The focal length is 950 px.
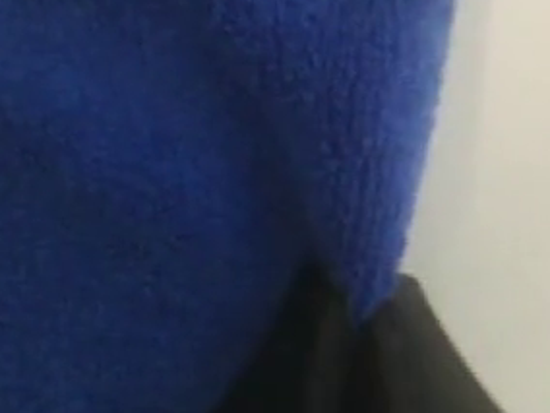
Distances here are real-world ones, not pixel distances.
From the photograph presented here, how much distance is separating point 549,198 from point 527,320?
0.055ft

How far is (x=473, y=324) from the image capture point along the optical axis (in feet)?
0.409

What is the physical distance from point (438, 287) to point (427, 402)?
3.7 cm

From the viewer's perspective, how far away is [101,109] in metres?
0.113

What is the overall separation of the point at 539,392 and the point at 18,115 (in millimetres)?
75

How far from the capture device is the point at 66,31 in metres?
0.111

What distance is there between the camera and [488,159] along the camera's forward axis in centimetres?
11.7

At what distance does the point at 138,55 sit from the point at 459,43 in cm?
3.8

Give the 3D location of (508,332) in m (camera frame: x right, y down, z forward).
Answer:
(0.030, 0.016, 0.125)

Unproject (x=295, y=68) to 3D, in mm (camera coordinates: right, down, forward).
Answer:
(2, -16, 108)

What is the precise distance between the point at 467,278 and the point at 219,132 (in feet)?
0.121

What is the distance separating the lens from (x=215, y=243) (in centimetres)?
11.8

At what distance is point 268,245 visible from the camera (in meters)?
0.117

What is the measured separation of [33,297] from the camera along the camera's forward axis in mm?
121

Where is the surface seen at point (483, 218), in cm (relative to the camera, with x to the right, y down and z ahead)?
(2.6, 0.2, 12.0)

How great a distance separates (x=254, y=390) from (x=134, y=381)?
3.8cm

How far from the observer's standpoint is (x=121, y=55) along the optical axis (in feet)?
0.366

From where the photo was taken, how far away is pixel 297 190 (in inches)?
4.47
